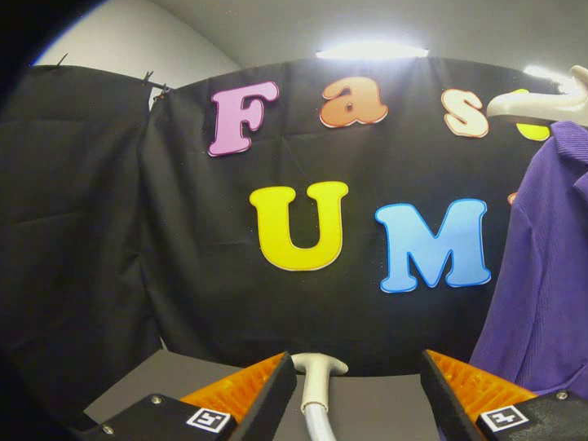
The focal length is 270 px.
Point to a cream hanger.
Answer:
(574, 106)

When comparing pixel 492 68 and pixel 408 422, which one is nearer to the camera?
pixel 408 422

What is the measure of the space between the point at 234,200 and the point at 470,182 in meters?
0.82

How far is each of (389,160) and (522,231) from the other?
66.2cm

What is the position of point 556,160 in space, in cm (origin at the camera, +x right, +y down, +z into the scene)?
(30.1, -9.7, 19.5)

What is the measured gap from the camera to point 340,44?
229.5cm

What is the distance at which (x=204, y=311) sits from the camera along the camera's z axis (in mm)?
908

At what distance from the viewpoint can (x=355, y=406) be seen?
0.29 metres

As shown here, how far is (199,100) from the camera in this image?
96.1 centimetres

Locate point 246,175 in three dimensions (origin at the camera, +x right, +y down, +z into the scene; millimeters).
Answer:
(-172, -181, 928)

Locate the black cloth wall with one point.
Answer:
[113, 249]

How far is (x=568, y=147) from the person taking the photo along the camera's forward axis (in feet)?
0.58

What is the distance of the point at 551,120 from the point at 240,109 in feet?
3.17

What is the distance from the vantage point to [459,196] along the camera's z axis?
0.76 metres

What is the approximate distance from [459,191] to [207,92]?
1067 millimetres

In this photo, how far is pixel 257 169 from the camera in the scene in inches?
36.40

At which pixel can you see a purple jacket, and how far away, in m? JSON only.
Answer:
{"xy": [579, 281], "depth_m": 0.171}

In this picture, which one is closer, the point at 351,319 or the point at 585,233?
the point at 585,233

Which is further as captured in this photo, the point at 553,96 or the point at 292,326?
the point at 292,326

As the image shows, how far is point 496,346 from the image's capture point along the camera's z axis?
236 millimetres
